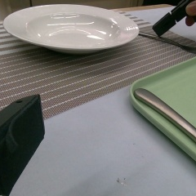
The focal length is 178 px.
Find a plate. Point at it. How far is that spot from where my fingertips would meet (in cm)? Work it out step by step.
Where the fingertips would meet: at (126, 109), depth ≈ 11.4 cm
Plate: at (71, 26), depth ≈ 34.2 cm
Ahead = object depth - fingertip depth = 34.2 - 11.4 = 22.8 cm
Right of the fingertips ≈ -8.6 cm
Down from the fingertips ≈ -14.6 cm
Total distance = sqrt(ahead^2 + right^2 + down^2) = sqrt(22.8^2 + (-8.6)^2 + (-14.6)^2) = 28.4 cm
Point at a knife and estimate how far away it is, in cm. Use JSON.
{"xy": [188, 127], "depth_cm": 16.9}
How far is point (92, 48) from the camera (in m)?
0.222
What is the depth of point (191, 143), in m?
0.160
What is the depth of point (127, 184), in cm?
13.2
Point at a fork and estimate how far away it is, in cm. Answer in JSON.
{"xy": [190, 48], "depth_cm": 34.0}
